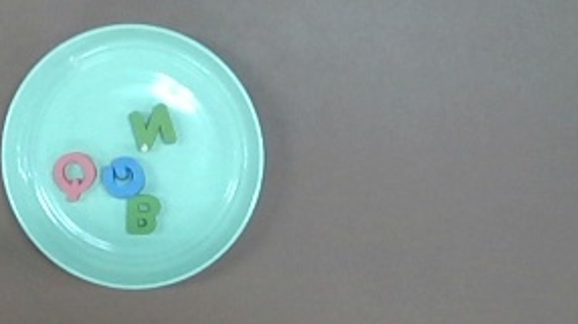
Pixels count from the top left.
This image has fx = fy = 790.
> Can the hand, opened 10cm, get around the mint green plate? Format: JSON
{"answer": false}
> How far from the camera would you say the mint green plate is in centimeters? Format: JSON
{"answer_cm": 60.8}
